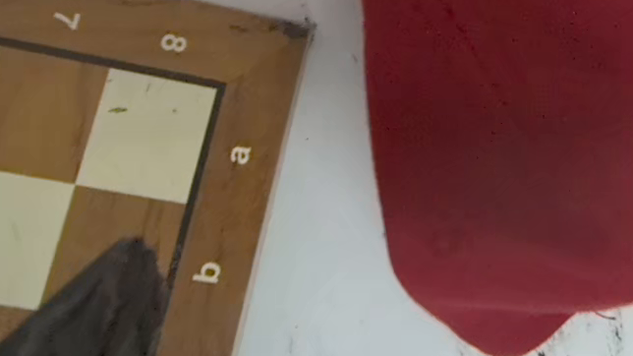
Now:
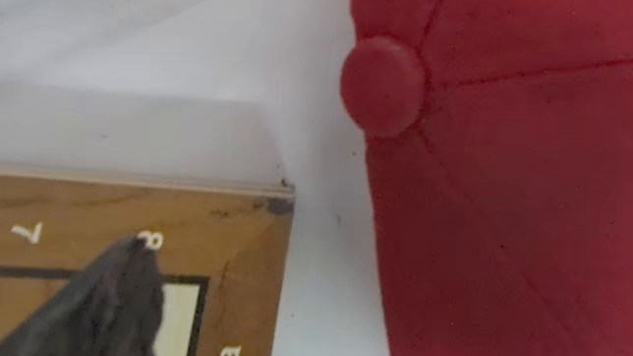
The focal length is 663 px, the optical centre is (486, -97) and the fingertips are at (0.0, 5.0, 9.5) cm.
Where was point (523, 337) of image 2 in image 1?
[497, 155]
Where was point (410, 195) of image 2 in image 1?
[396, 4]
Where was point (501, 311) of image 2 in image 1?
[477, 125]
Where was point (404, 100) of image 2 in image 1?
out of view
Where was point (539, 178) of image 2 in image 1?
[521, 2]
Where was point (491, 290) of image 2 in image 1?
[467, 103]
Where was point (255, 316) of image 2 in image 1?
[266, 123]
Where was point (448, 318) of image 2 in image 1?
[426, 124]
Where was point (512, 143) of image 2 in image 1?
out of view
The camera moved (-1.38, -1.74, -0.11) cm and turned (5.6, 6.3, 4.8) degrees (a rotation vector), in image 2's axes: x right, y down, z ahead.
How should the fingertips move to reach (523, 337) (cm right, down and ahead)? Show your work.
Same point in image 1: (497, 155)
Lens distortion: small, but non-square pixels can throw off triangulation
Depth ≈ 11.6 cm
Right of the camera ≈ 0.6 cm
Down from the camera ≈ 7.1 cm
From the fingertips = (right, down, depth) - fingertips = (0.6, 7.1, 11.6) - (0.0, 5.0, 9.5) = (0.6, 2.1, 2.1) cm
Would closing now pinch that exact spot? no
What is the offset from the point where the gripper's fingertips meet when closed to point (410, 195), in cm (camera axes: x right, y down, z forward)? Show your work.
Same point in image 1: (396, 4)
Lens distortion: small, but non-square pixels can throw off triangulation
Depth ≈ 11.5 cm
Right of the camera ≈ -1.3 cm
Down from the camera ≈ 4.7 cm
From the fingertips = (right, down, depth) - fingertips = (-1.3, 4.7, 11.5) - (0.0, 5.0, 9.5) = (-1.3, -0.3, 2.0) cm
Would closing now pinch that exact spot? no
